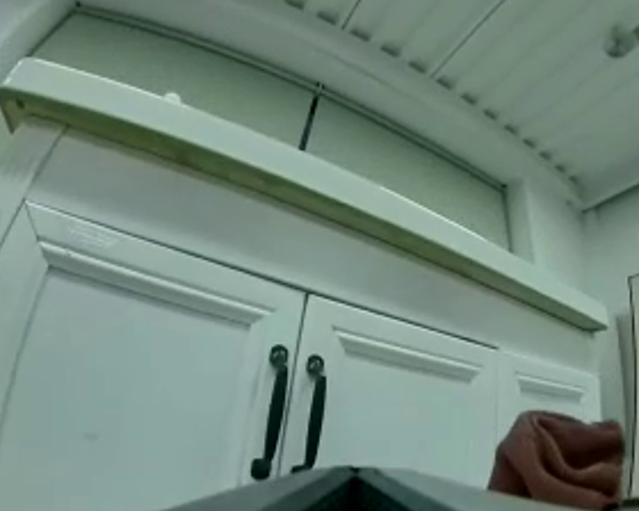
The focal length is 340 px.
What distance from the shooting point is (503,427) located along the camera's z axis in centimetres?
39.3

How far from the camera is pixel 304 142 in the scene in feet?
6.73

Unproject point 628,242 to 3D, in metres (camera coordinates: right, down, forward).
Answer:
(2.528, -0.171, 2.226)

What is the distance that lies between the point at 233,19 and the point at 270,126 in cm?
77.3

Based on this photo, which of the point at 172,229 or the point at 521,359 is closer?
the point at 172,229

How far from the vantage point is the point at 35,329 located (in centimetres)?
24.4

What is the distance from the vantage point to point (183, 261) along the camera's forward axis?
1.043ft

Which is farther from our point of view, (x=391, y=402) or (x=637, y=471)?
(x=637, y=471)

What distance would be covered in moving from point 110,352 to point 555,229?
299.1 centimetres

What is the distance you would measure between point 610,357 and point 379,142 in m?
2.35

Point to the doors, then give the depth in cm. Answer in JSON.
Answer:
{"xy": [117, 393], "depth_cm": 25.5}

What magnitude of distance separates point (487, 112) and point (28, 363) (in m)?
2.95

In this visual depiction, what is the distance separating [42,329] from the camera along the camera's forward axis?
0.25 meters

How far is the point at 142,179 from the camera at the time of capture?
12.97 inches

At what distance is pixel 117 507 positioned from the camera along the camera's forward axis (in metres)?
0.22

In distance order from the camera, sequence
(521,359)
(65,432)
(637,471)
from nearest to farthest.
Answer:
1. (65,432)
2. (521,359)
3. (637,471)

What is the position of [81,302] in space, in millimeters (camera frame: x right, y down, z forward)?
(-210, 36, 270)

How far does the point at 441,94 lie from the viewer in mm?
2341

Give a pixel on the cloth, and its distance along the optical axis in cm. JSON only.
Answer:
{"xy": [555, 457], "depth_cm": 11.5}
